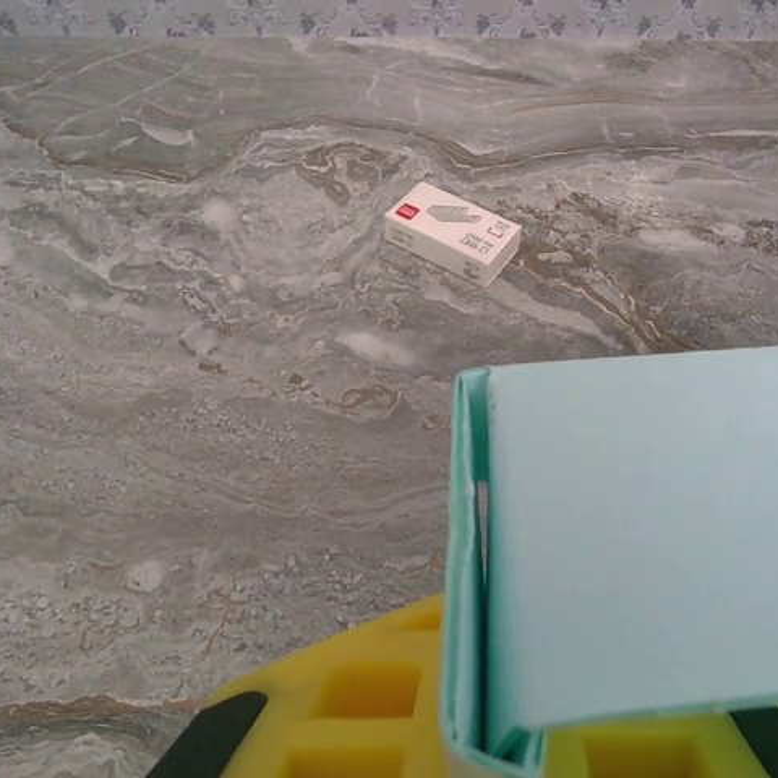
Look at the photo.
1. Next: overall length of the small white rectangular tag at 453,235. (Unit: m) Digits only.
0.06
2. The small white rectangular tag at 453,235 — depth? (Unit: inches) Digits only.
11
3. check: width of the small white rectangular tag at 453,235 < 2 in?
yes
